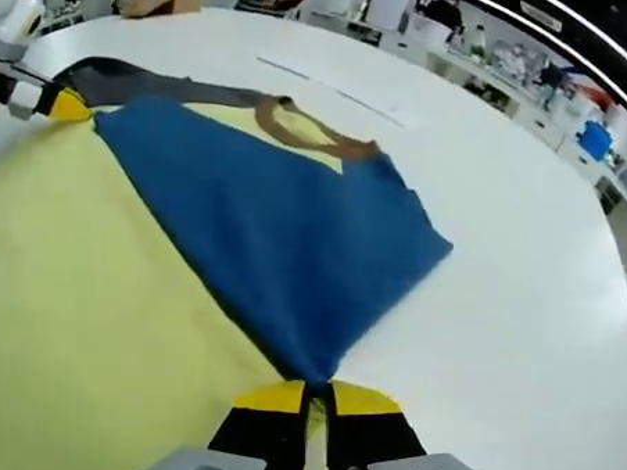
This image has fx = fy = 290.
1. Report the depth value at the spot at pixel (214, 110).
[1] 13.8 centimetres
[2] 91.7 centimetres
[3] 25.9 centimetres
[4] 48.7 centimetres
[3]
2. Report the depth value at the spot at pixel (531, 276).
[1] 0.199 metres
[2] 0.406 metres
[1]
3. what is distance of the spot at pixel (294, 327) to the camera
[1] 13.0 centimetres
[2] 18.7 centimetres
[1]
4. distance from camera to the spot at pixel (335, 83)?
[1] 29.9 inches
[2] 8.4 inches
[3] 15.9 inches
[3]
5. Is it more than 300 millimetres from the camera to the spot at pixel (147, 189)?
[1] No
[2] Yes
[1]
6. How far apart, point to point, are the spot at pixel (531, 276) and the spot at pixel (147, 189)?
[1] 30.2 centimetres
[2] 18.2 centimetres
[1]
